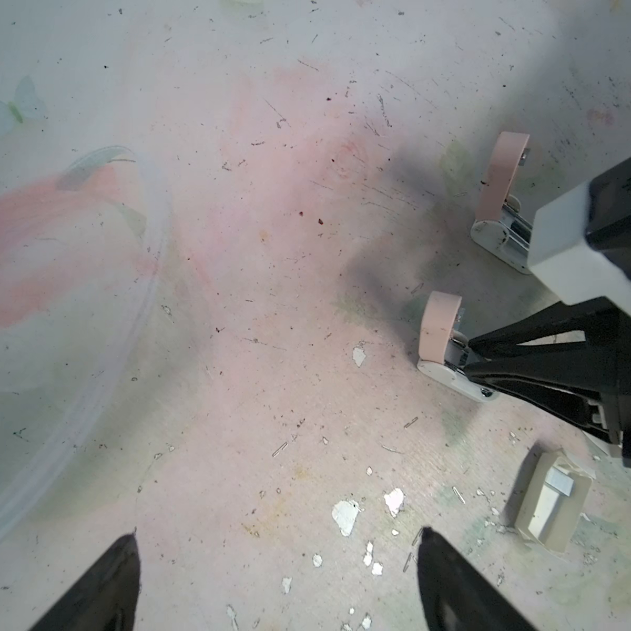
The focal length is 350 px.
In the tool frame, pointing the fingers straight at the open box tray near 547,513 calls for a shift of 19.4 centimetres to the right and 12.5 centimetres down.
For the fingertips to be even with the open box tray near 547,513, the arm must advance 11.0 centimetres.
